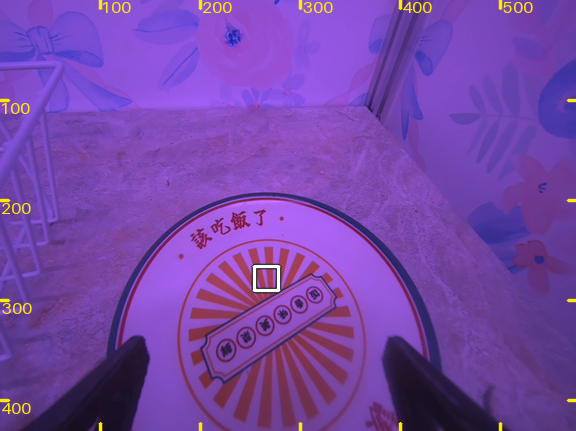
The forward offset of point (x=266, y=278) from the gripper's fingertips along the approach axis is 3 in.
